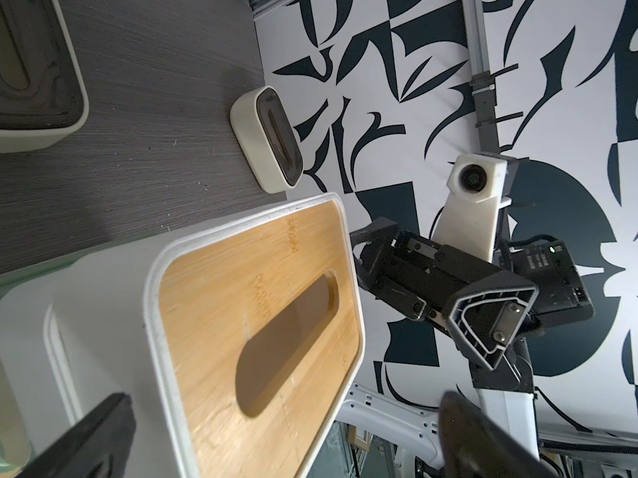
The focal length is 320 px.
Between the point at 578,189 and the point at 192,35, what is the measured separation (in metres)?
0.765

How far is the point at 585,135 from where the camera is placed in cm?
64.1

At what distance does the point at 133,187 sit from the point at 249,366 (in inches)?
14.74

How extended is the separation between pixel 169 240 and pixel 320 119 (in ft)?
2.536

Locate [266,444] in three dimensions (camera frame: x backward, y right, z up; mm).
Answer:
(-134, -23, -82)

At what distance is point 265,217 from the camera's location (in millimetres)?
146

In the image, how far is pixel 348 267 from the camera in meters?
0.250

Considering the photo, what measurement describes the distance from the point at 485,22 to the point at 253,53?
0.483 m

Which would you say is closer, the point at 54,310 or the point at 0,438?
the point at 54,310

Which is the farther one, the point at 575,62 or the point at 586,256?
the point at 586,256

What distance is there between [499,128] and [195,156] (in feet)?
1.956

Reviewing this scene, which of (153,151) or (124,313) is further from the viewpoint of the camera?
(153,151)

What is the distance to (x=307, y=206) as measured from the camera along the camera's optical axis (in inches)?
7.54

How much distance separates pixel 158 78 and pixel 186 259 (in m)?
0.488

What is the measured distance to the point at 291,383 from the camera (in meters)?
0.157

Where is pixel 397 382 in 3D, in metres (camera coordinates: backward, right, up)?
(-0.883, 0.200, -0.357)

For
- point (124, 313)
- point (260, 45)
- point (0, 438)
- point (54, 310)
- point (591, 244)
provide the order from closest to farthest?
point (124, 313) → point (54, 310) → point (0, 438) → point (591, 244) → point (260, 45)

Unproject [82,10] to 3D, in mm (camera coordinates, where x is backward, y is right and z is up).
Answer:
(-363, -303, 274)

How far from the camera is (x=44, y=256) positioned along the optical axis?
30.4 cm

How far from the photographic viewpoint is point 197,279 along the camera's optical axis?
0.105 m

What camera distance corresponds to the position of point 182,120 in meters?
0.506

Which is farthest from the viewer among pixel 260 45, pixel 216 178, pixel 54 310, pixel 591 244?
pixel 260 45

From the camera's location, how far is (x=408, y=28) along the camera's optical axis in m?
0.705
